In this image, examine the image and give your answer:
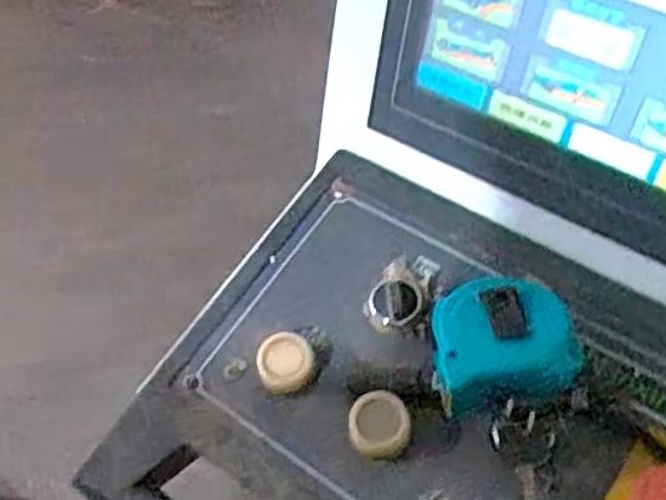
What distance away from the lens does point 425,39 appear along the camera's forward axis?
0.38 metres

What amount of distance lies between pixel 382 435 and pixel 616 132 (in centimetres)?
18.4

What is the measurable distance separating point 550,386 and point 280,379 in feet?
0.44

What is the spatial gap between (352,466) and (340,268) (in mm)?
110

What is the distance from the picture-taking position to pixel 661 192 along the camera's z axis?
35.7cm

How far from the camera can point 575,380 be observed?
347 millimetres

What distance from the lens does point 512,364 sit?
1.127 feet

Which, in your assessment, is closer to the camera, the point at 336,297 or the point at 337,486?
the point at 337,486

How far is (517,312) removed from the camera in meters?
0.36

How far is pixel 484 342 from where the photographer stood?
1.150 ft

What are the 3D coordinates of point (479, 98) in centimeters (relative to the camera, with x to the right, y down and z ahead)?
(7.6, -7.8, 38.2)

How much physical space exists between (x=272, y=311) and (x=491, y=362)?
0.13 m

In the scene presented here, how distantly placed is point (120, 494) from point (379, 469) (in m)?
0.14

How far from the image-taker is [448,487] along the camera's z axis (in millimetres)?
354

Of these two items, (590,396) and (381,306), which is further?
(381,306)

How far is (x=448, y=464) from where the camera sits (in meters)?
0.35

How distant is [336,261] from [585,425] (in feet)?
0.52

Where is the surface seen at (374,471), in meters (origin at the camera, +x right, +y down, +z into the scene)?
(0.020, 0.109, 0.364)

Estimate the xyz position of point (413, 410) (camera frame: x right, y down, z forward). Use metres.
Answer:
(0.039, 0.079, 0.364)

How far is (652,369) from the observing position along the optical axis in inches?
14.60
